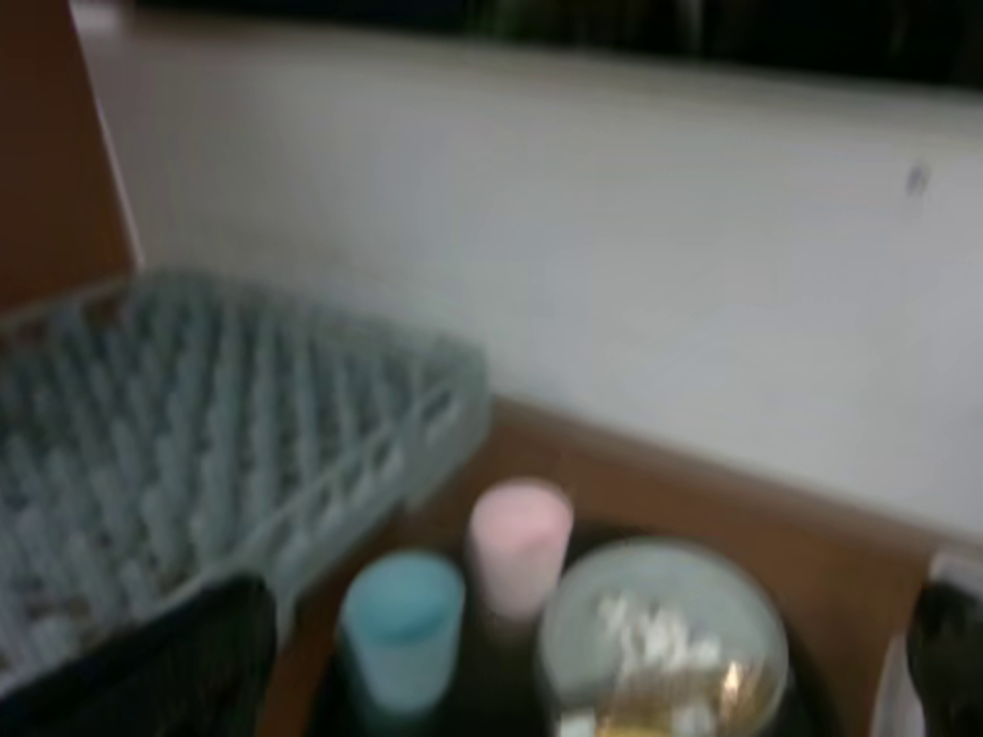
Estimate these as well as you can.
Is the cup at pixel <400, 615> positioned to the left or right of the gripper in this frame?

Left

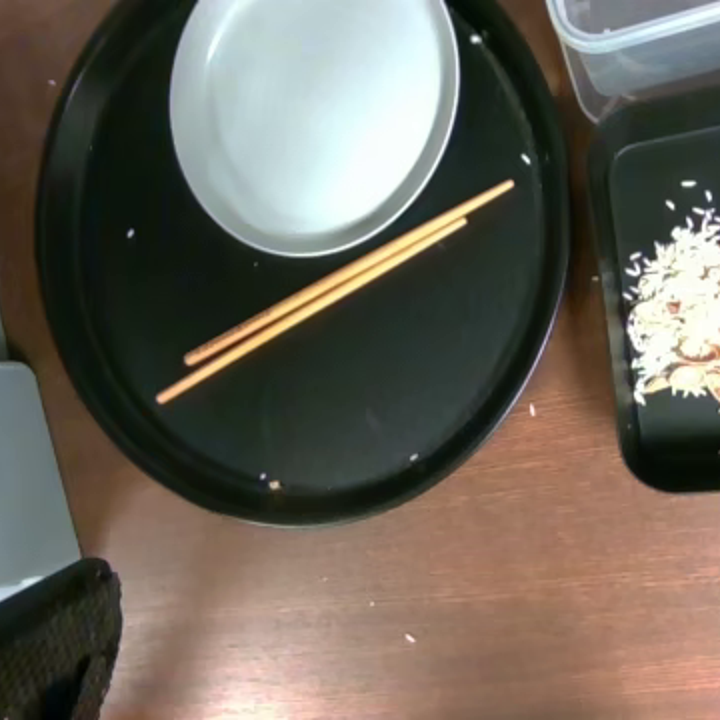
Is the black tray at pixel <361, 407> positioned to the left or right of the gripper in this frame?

Left

